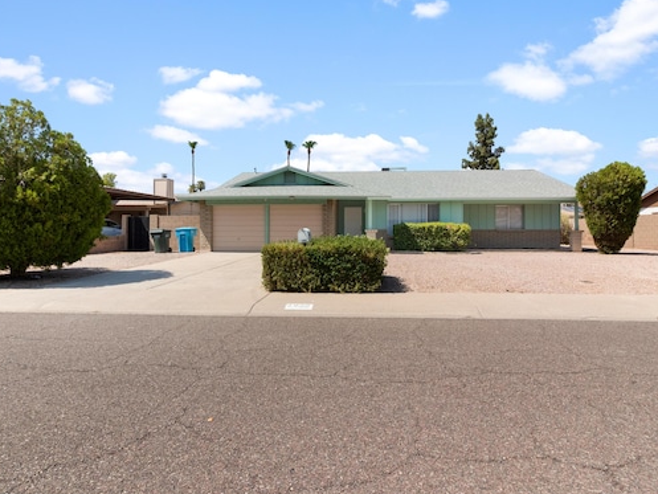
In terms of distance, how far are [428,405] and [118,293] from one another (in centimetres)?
848

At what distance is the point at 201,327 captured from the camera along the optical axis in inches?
284

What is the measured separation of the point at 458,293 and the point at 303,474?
806 cm

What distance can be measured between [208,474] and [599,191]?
70.0ft

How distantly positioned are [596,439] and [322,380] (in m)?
2.35

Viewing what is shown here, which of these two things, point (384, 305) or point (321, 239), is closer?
point (384, 305)

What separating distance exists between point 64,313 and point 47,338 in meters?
2.17

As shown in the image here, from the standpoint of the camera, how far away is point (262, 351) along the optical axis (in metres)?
5.82

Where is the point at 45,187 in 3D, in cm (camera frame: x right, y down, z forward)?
(-692, -146, 1195)

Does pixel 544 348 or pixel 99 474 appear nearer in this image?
pixel 99 474

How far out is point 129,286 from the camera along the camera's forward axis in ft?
37.8

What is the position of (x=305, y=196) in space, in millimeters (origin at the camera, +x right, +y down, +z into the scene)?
(-1059, -2259, 21685)

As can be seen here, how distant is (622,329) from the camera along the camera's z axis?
23.2 ft

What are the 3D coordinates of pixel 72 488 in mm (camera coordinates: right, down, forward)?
(-1480, 1390, 2831)

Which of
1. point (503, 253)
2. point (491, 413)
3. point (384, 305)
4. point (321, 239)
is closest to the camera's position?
point (491, 413)

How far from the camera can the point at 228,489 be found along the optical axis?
2792 mm

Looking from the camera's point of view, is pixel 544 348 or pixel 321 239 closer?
pixel 544 348

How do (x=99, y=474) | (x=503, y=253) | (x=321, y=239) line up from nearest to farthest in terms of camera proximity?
1. (x=99, y=474)
2. (x=321, y=239)
3. (x=503, y=253)

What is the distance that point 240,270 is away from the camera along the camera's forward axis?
14.5 meters

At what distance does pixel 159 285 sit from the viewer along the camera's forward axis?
11686 mm

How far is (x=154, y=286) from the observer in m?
11.5

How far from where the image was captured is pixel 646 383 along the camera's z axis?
4572 millimetres

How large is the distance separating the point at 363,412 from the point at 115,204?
1293 inches
